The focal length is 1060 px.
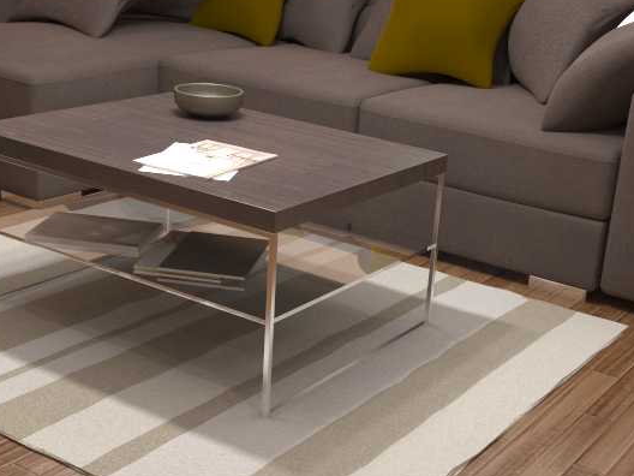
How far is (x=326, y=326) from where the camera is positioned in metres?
3.32

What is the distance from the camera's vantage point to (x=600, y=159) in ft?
11.5

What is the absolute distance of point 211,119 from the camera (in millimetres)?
3435

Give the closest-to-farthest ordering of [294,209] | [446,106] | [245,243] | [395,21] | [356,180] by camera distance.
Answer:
1. [294,209]
2. [356,180]
3. [245,243]
4. [446,106]
5. [395,21]

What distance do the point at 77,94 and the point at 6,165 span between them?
1.28 ft

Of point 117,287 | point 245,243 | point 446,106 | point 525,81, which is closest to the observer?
point 245,243

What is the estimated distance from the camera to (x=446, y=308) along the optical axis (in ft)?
11.6

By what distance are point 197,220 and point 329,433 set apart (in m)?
0.99

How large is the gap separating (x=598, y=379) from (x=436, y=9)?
73.8 inches

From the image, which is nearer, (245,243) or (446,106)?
(245,243)

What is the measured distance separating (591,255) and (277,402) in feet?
4.44

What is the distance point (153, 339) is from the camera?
3143 mm

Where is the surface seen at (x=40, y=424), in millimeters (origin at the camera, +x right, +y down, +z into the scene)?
(-673, 456, 2623)

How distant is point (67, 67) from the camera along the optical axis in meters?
4.21

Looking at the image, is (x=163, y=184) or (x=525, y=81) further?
(x=525, y=81)

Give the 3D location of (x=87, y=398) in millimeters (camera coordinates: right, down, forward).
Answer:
(-591, 414, 2767)

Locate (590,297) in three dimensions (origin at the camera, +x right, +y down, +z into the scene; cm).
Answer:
(97, 21, 371)

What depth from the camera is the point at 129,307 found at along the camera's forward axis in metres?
3.36

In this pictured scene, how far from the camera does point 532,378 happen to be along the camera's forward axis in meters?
3.04

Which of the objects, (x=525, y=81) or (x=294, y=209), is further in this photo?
(x=525, y=81)

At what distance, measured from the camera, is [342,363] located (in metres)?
3.06

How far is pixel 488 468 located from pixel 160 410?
2.77 ft

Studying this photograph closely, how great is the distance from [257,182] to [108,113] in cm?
84
